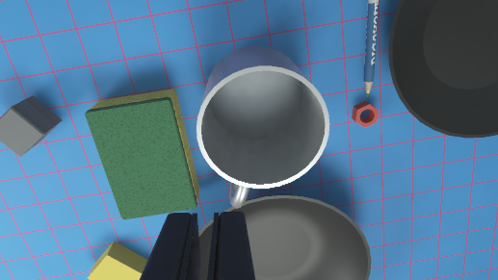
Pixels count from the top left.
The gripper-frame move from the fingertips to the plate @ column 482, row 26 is 210 millimeters to the right, 41 millimeters up and 188 millimeters forward.
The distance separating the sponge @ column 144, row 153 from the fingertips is 181 millimeters.
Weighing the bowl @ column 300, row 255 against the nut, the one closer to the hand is the nut.
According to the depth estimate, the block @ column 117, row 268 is 313 millimeters from the camera.
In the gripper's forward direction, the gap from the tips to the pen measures 183 millimeters.
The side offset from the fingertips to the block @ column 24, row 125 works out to 155 millimeters to the left.
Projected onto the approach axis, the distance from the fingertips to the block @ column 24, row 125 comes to 157 millimeters.
